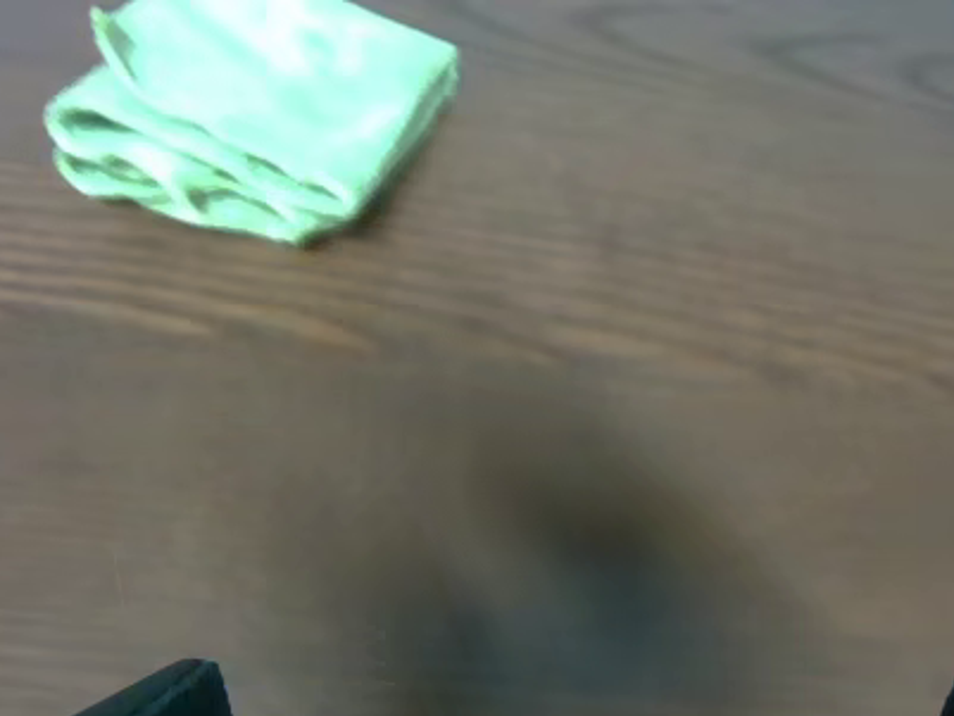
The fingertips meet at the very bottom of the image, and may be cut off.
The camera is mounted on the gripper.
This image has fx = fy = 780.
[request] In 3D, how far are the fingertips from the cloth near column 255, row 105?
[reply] 30 centimetres
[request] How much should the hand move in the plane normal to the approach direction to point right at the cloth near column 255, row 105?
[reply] left 13 centimetres, up 5 centimetres
